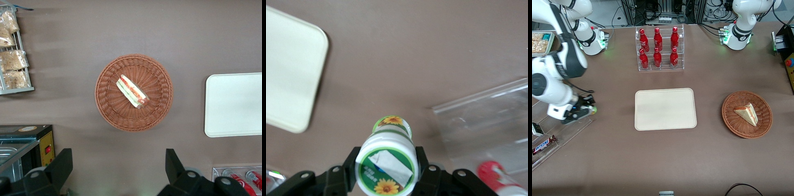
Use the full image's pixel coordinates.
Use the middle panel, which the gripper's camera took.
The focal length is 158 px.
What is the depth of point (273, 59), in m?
0.36
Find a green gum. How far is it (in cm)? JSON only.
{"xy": [387, 160], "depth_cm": 12.6}
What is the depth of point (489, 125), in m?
0.39
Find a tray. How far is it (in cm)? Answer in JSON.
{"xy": [291, 77], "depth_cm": 37.5}
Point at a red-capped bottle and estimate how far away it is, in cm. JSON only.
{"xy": [497, 179], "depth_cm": 26.5}
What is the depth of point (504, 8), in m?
0.33
